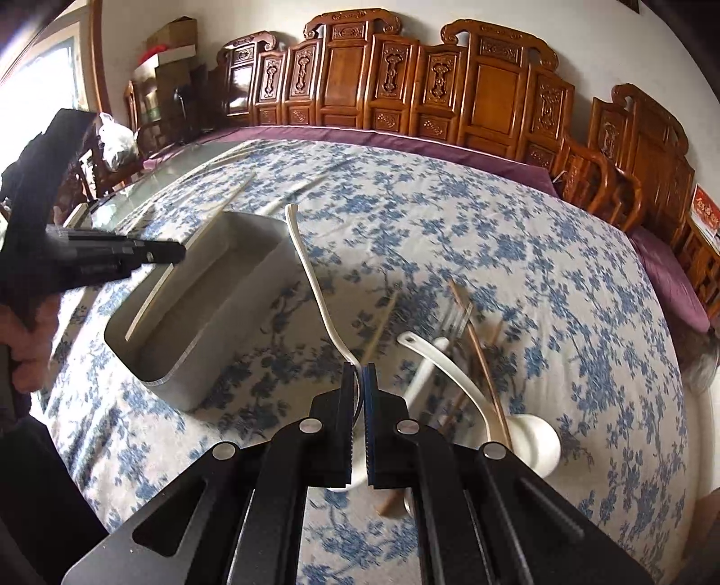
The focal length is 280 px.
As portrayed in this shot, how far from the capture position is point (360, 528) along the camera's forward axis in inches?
5.63

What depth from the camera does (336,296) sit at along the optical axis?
280mm

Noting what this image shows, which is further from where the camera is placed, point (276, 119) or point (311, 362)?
point (276, 119)

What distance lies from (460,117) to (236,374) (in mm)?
1241

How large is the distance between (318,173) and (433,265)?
1.002ft

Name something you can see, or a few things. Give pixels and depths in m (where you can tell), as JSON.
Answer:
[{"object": "tray", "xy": [180, 378], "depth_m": 0.167}, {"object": "white spoon", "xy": [311, 275]}]

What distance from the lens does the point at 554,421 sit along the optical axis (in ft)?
0.607

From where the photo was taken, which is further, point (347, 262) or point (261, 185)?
point (261, 185)

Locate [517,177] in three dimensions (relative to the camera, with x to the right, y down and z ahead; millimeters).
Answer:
(566, -450, 797)

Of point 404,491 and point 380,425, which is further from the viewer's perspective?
point 404,491

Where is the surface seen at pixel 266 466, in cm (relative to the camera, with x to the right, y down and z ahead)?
(-2.4, 4.2, 5.9)

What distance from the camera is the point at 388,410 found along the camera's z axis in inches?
3.52

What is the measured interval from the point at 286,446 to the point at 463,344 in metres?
0.210

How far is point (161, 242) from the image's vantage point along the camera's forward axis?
0.169 meters

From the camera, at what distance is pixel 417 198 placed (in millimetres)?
419

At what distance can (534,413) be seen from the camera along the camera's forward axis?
19.3 cm

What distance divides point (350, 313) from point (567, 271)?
1.039ft

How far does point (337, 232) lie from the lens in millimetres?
352
